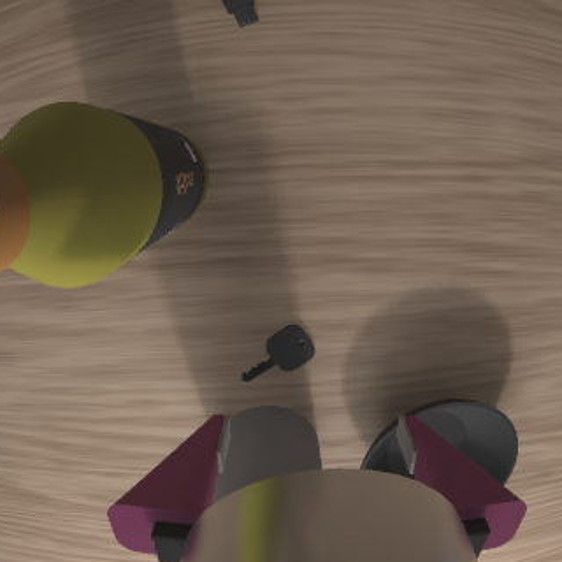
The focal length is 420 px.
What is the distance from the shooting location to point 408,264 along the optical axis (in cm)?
26.1

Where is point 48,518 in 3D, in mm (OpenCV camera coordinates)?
(-231, 229, 324)

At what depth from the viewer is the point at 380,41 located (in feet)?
0.733

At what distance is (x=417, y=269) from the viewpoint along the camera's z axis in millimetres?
262

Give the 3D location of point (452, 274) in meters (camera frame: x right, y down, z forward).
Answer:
(0.113, -0.006, 0.263)

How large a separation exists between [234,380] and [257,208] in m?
0.117

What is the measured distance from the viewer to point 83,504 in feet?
1.038

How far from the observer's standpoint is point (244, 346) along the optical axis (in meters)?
0.275

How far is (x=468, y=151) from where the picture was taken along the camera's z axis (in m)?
0.242

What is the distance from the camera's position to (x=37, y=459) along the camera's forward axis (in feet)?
0.991

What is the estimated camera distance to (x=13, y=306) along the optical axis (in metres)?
0.264
